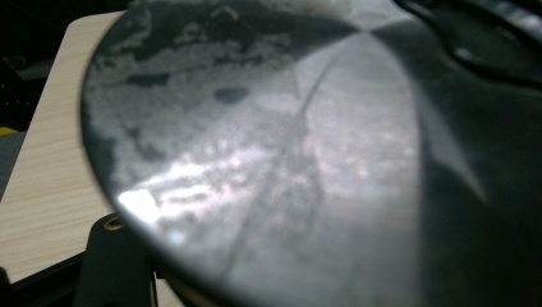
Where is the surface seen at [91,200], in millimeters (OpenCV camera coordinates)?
(-120, 31, 184)

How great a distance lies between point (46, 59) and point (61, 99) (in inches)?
59.38

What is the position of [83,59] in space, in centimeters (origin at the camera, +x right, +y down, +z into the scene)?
(-19.7, -9.9, 29.0)

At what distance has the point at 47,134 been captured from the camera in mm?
221

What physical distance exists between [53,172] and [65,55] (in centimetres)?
16.5

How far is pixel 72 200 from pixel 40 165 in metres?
0.047

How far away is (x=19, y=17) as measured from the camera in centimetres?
120.4

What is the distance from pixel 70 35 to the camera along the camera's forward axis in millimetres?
326

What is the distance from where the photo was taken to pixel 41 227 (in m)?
0.172

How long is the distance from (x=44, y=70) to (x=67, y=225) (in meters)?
1.571

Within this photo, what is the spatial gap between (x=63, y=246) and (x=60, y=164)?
6.9 cm

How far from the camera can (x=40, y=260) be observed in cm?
15.8

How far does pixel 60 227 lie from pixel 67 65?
0.192m

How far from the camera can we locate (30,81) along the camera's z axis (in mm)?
1261

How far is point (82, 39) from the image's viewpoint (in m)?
0.320

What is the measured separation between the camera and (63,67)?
11.05 inches

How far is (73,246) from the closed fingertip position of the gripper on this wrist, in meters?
0.145

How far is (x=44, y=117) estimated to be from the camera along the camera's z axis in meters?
0.235

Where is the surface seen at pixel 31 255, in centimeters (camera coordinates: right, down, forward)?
(-13.9, 5.9, 16.0)
